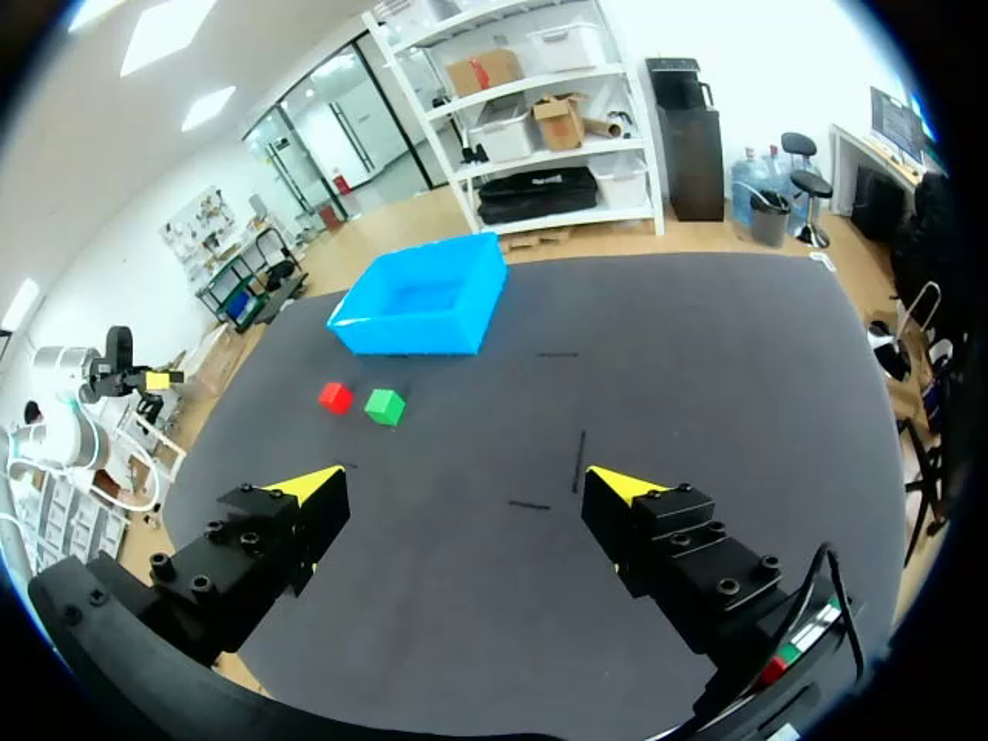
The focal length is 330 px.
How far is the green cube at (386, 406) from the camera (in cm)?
38.2
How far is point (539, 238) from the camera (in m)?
1.853
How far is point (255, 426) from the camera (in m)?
0.478
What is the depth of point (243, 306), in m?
3.290
